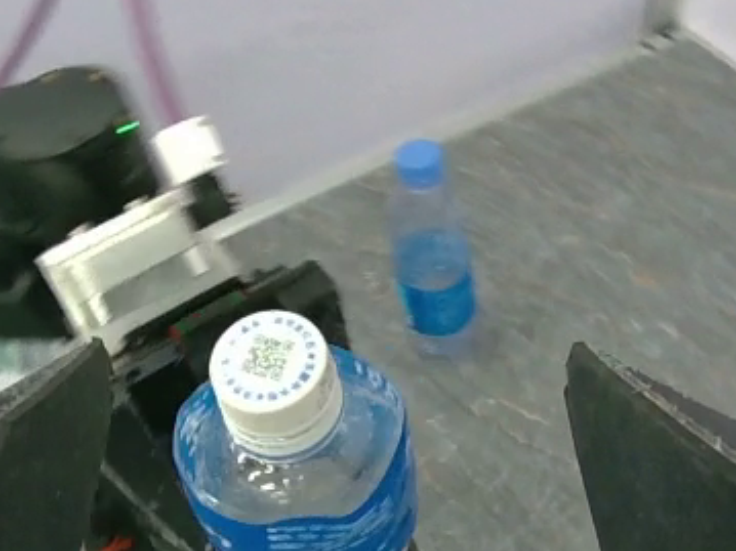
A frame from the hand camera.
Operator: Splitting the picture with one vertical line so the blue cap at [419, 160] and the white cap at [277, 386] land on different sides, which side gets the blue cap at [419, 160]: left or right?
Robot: right
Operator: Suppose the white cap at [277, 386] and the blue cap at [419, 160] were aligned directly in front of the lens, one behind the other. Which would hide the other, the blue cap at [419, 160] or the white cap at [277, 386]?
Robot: the white cap
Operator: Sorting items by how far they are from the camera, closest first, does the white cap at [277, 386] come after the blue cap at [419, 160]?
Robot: no
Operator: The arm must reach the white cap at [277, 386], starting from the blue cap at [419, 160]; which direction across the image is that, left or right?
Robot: left
